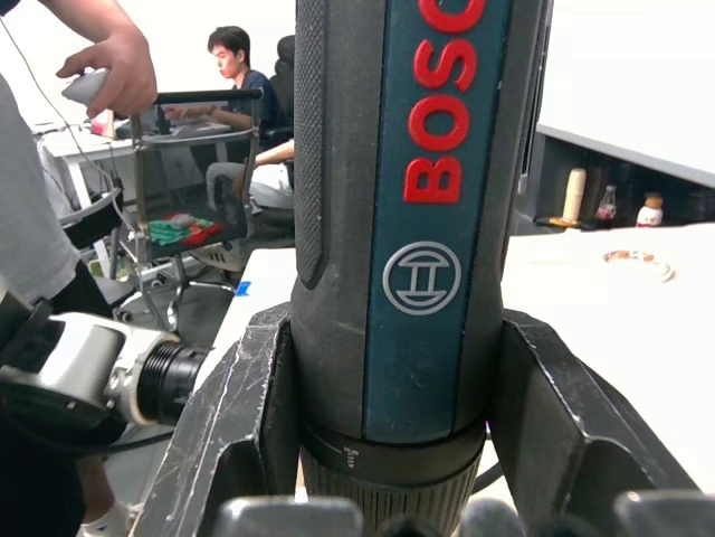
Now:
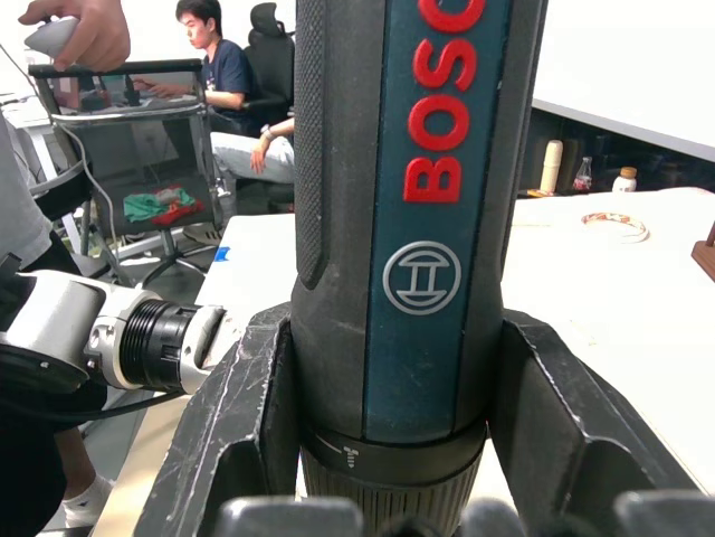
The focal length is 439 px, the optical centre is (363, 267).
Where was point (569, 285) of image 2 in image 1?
[589, 328]
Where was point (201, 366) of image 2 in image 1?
hidden
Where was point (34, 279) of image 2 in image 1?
[63, 323]
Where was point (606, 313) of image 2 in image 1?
[627, 359]
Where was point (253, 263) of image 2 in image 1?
[273, 298]
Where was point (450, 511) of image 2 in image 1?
on the gripper
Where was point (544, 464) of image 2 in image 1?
on the gripper
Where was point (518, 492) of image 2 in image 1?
on the gripper
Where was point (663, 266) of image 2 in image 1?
[688, 309]
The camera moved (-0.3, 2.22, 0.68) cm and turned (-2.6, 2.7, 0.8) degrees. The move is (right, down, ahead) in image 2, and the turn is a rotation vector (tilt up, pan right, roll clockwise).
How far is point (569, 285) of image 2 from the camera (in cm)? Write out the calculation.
In image 1: (589, 328)
Lens distortion: small
With the camera's turn undone = (589, 328) rotated by (2.6, -2.7, -0.8) degrees = (563, 304)
Disparity in y = 304 − 285 = 19 px
Pixels from centre = 304 − 267 = 37 px
Depth = (focal length × move down − pixels from centre × move ahead) / disparity = (439 × 2.22 − 37 × 0.68) / 19 = (974.58 − 25.16) / 19 = 949.42 / 19 = 50.0 cm
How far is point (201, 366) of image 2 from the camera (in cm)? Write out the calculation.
In image 1: hidden, so can't triangulate
Depth by eye ≈ 26.8 cm
